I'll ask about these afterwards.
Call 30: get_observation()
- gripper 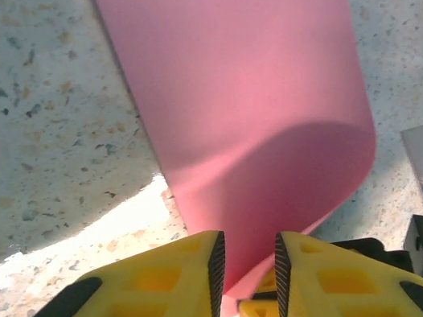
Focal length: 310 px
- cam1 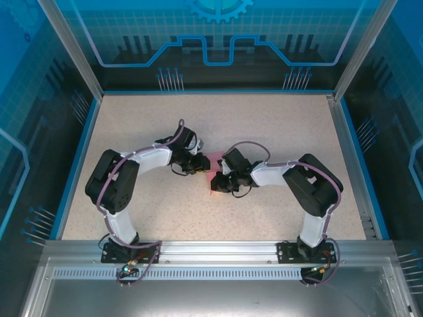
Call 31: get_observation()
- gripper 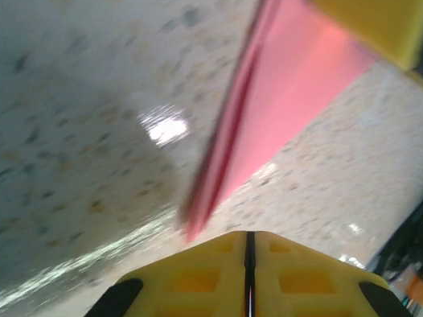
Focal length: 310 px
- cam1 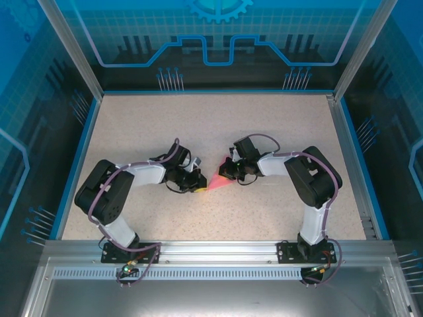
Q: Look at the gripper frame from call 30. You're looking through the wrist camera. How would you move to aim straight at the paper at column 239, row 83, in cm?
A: You'd go 0.5 cm to the left and 3.6 cm up.
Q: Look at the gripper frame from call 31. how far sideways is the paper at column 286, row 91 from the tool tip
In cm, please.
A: About 1.3 cm to the right.
